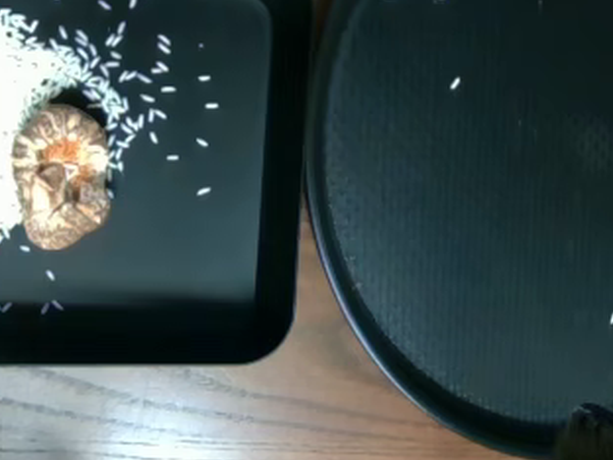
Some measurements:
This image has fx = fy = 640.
From the lens, point <582, 272> is about 38.6 centimeters away.
Looking through the camera, point <307, 388> is about 34.7 centimeters away.
The photo places point <276, 435> at a depth of 34.5 centimeters.
When point <122, 124> and point <562, 36> are compared by distance to the camera, the closer is point <122, 124>.
Point <311, 429> is at a depth of 35.0 centimeters.
The distance from the camera to point <136, 459> is 32.4 centimeters.
The distance from point <307, 388> to point <276, 435> is 3.0 centimeters.
